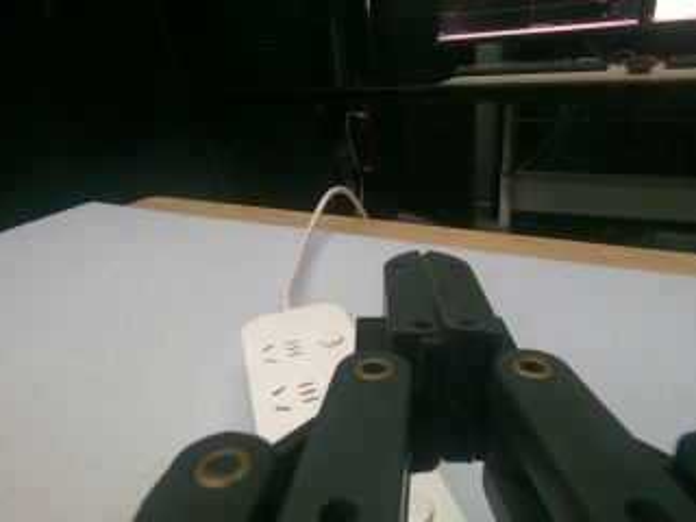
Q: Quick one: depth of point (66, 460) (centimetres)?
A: 25.7
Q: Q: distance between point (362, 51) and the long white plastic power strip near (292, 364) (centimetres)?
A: 213.3
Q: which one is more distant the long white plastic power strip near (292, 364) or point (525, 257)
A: point (525, 257)
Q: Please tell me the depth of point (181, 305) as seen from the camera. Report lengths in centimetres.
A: 40.6
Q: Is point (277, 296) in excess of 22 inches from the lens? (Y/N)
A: N
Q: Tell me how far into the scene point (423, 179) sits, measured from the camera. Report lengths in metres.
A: 2.236
